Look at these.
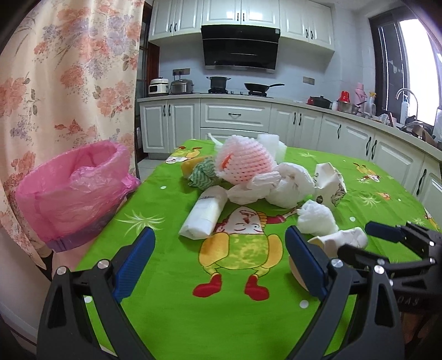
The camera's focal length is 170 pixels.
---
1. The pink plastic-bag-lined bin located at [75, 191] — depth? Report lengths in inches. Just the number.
6.0
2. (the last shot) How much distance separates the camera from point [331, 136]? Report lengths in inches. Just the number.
52.8
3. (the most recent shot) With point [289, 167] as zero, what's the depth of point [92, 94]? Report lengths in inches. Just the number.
5.6
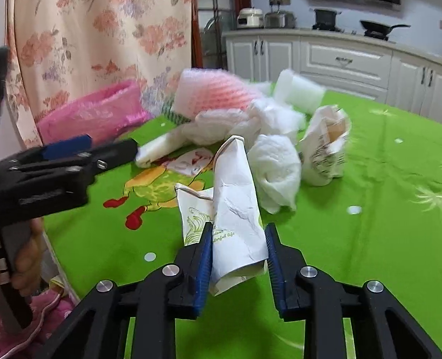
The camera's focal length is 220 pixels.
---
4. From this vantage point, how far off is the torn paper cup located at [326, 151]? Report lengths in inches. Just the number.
6.9
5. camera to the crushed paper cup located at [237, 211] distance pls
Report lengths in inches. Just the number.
4.5
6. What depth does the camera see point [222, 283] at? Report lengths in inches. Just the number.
4.0
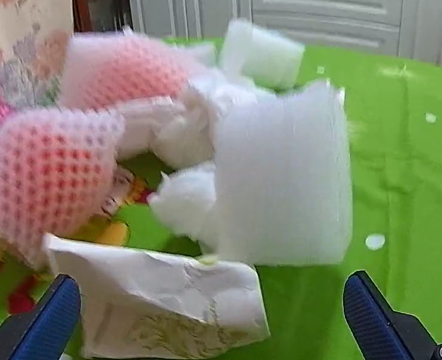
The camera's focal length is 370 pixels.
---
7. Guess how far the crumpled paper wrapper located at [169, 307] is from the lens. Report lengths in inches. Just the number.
5.5
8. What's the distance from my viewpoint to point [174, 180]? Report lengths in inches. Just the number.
7.8
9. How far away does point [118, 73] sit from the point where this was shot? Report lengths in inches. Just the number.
9.7
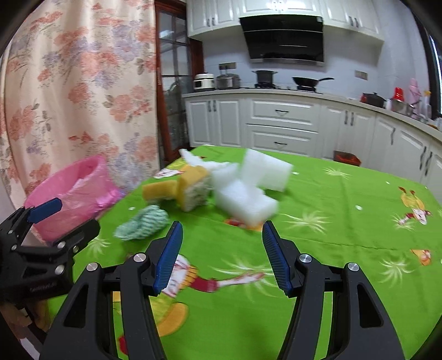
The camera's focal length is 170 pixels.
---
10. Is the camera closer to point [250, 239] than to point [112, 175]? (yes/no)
yes
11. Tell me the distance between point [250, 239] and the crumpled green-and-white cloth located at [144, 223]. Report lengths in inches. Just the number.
5.5
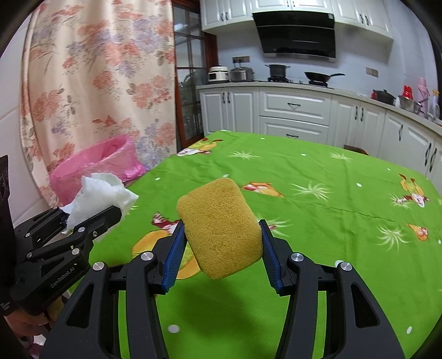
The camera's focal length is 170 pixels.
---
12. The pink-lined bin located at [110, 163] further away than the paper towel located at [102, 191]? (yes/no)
yes
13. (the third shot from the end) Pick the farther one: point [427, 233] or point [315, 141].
point [427, 233]
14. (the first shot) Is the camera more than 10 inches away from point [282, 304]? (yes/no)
no
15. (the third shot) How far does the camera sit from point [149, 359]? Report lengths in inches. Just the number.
6.2
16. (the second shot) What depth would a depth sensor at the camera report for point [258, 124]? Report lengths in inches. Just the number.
9.0
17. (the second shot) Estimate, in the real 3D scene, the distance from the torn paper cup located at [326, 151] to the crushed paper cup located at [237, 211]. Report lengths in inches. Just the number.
4.4
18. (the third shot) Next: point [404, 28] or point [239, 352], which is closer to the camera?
point [239, 352]
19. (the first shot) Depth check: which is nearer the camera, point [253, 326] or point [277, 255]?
point [253, 326]
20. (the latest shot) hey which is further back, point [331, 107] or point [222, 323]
point [331, 107]
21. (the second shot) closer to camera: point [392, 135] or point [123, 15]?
point [392, 135]
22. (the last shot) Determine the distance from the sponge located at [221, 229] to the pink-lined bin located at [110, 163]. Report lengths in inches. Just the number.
11.3
